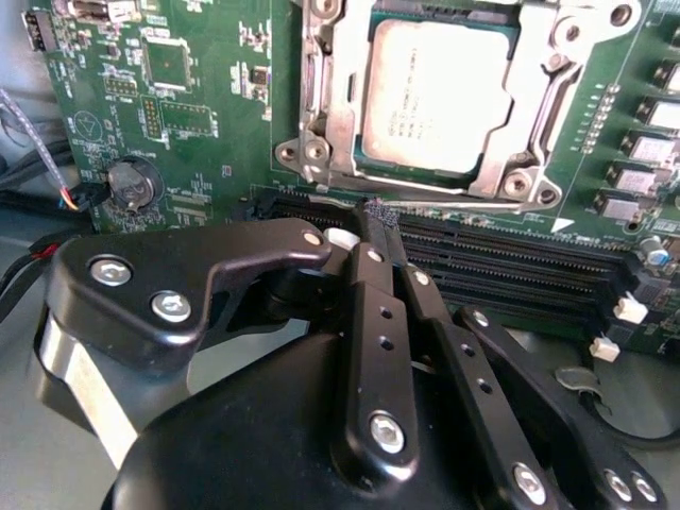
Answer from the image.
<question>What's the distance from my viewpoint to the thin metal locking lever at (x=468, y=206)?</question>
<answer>approximately 15.2cm</answer>
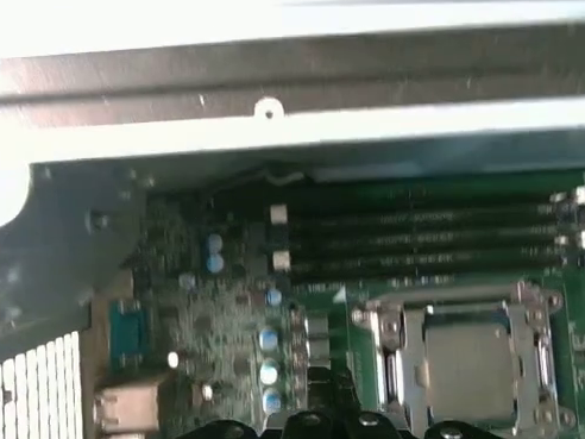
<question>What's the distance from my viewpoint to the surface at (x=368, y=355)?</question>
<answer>approximately 22.4cm</answer>
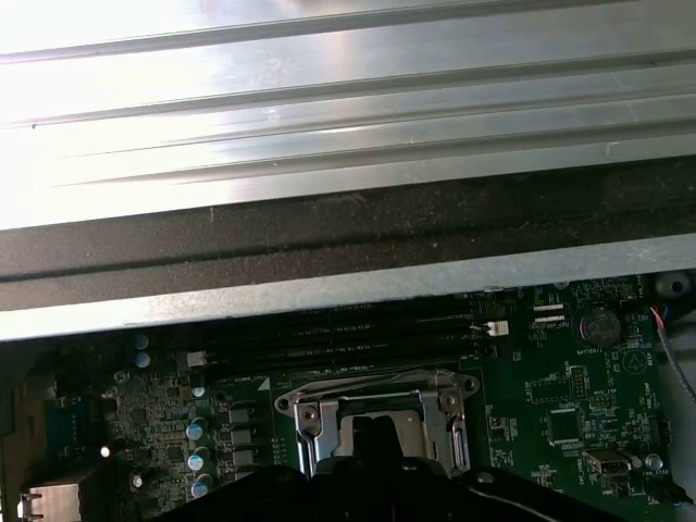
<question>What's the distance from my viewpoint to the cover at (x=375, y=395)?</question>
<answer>approximately 21.0cm</answer>
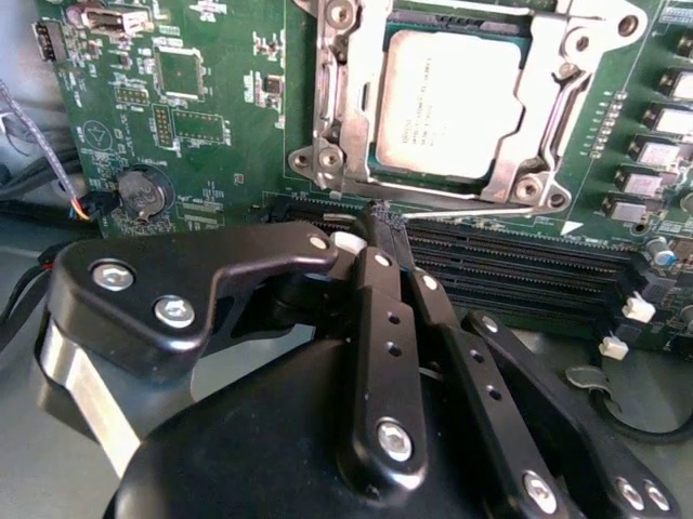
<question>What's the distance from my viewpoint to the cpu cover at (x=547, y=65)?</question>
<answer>approximately 12.4cm</answer>
